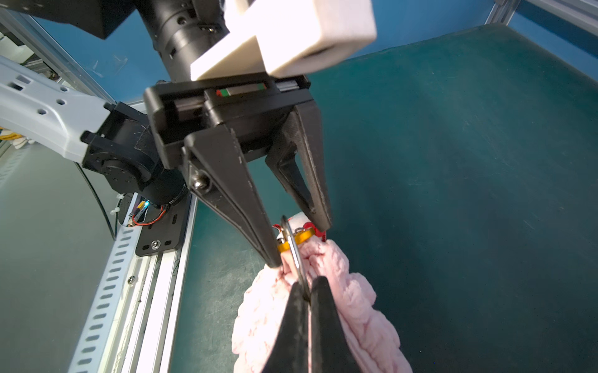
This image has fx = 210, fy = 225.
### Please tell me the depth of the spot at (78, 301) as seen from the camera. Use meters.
~0.305 m

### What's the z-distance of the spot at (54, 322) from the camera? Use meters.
~0.293 m

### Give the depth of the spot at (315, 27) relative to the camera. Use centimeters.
~6.0 cm

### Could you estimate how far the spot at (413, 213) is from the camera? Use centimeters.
~29.0 cm

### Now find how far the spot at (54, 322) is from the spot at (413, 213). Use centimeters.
~52.0 cm

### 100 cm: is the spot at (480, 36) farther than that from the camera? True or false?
False

